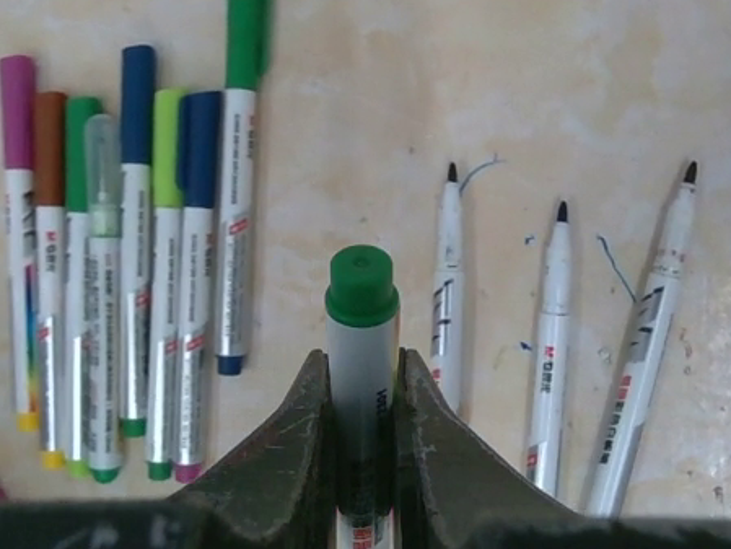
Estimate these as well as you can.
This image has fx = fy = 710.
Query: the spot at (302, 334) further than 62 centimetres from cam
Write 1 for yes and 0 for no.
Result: 0
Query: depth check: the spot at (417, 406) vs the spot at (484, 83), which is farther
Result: The spot at (484, 83).
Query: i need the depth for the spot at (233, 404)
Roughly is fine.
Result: 26 centimetres.
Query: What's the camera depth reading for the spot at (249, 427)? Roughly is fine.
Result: 26 centimetres.
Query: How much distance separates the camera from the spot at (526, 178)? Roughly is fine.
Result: 23 centimetres.
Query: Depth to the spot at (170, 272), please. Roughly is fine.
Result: 25 centimetres.
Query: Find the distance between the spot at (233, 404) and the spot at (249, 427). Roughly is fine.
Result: 1 centimetre.
